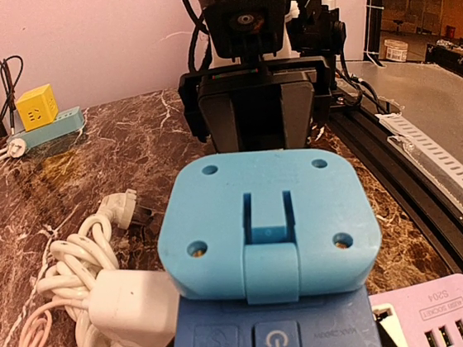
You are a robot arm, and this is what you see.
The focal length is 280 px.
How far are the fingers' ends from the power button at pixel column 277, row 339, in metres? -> 0.03 m.
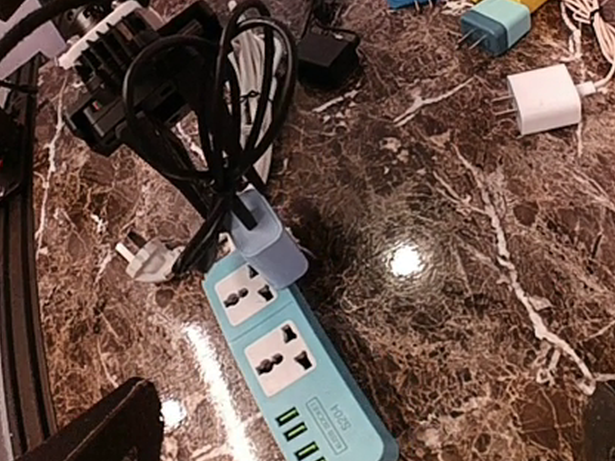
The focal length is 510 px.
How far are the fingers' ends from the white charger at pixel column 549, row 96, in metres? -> 0.27 m.
